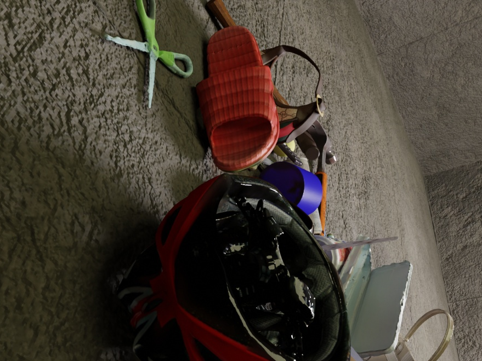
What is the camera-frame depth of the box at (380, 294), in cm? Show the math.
Edges: (370, 248), (351, 345)
Actual size parallel to the image plane ~ 16.2 cm
Apparent size = sqrt((370 - 351)**2 + (345 - 248)**2) = 99 px
Focal length ~ 500 px
Depth = focal length * actual size / apparent size = 500 * 16.2 / 99 = 81.8 cm
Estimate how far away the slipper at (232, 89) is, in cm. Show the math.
Edges: (224, 27), (252, 166)
Actual size parallel to the image plane ~ 19.1 cm
Apparent size = sqrt((252 - 224)**2 + (166 - 27)**2) = 142 px
Depth = focal length * actual size / apparent size = 500 * 19.1 / 142 = 67.3 cm
